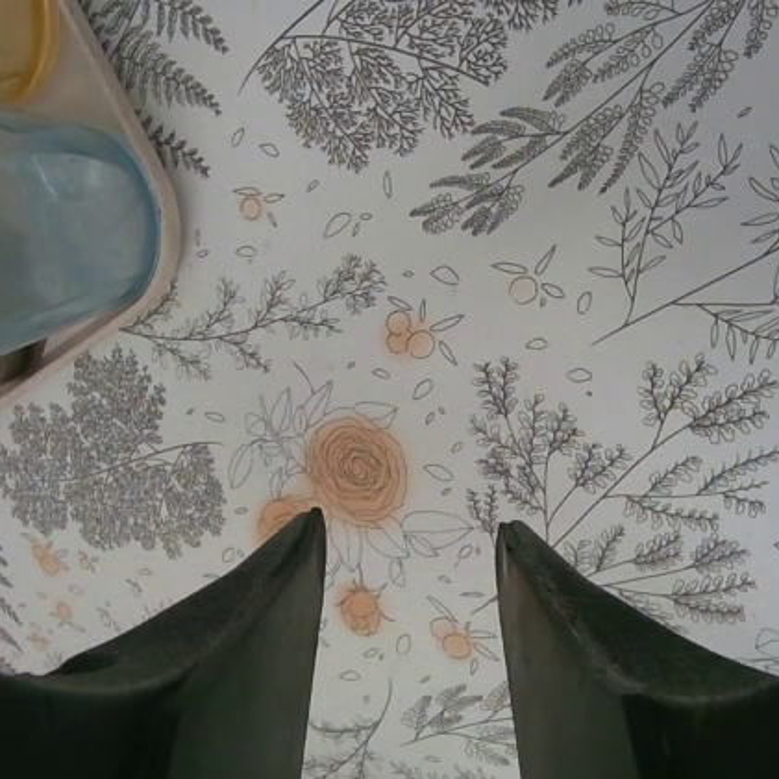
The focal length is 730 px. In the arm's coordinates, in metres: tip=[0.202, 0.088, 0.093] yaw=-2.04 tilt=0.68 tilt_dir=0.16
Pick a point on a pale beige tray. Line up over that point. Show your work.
Pale beige tray: pixel (84, 93)
Spot straight below the gripper: (530, 422)
Error right in the picture ≈ -0.152 m
Error up in the picture ≈ 0.097 m
Picture right, in the arm's axes = (cos(yaw), sin(yaw)) = (cos(-2.04), sin(-2.04)) = (-0.452, -0.892)
Picture up, in the arm's axes = (-sin(yaw), cos(yaw)) = (0.892, -0.452)
Move = error right × picture right + error up × picture up = -0.152 × (-0.452, -0.892) + 0.097 × (0.892, -0.452) = (0.155, 0.092) m
Target = tip + move = (0.202, 0.088) + (0.155, 0.092) = (0.357, 0.180) m
Distance to move = √(0.155² + 0.092²) = 0.180 m
Lined up before moving (within 0.02 m)? 0.180 ≥ 0.02, so no
